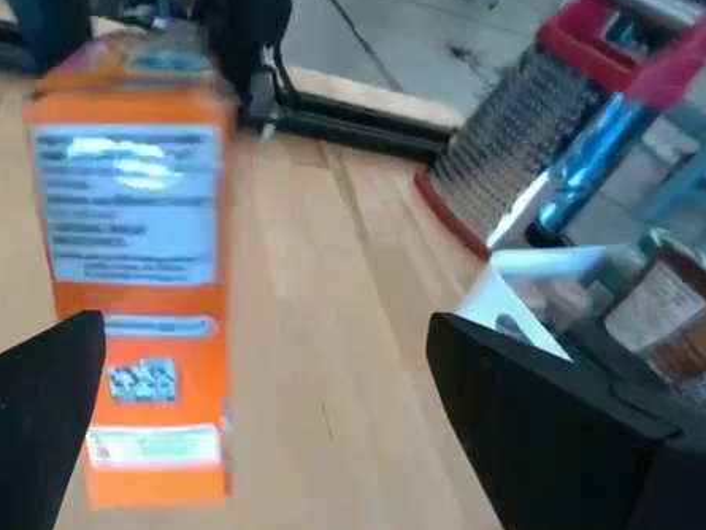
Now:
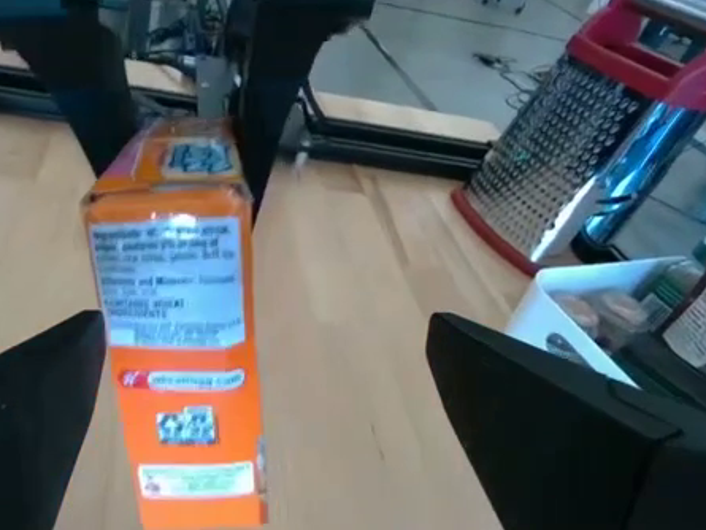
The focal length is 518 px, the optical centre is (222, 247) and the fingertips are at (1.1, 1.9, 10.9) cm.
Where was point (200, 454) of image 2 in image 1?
[158, 414]
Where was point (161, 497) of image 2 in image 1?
[112, 466]
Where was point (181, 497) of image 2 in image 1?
[135, 465]
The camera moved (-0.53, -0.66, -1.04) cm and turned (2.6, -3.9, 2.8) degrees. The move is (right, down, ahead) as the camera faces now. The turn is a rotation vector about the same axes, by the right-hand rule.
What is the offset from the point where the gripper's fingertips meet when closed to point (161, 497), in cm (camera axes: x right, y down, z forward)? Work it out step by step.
Same point in image 1: (112, 466)
Lens distortion: small
With the camera's turn undone = (112, 466) rotated by (-2.6, 3.9, -2.8) degrees = (158, 496)
Shift in x = 158 - 161 = -3 px, too small to triangulate
Depth: about 15.4 cm
Right of the camera = (x - centre x) * depth / focal length = (161 - 222) * 15.4 / 518 = -1.8 cm
Down from the camera = (y - centre y) * depth / focal length = (497 - 247) * 15.4 / 518 = 7.4 cm
Offset = (right, down, depth) - fingertips = (-1.8, 7.4, 15.4) - (1.1, 1.9, 10.9) = (-2.9, 5.5, 4.5) cm
If I closed now, would that point be between the fingertips? no
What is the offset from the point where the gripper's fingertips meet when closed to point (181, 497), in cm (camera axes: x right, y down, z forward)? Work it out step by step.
Same point in image 1: (135, 465)
Lens distortion: small
With the camera's turn undone = (135, 465) rotated by (-2.6, 3.9, -2.8) degrees = (181, 494)
Shift in y = 494 - 497 = -3 px, too small to triangulate
Depth: about 15.4 cm
Right of the camera = (x - centre x) * depth / focal length = (181 - 222) * 15.4 / 518 = -1.2 cm
Down from the camera = (y - centre y) * depth / focal length = (497 - 247) * 15.4 / 518 = 7.4 cm
Offset = (right, down, depth) - fingertips = (-1.2, 7.4, 15.4) - (1.1, 1.9, 10.9) = (-2.3, 5.5, 4.5) cm
If I closed now, would that point be between the fingertips? no
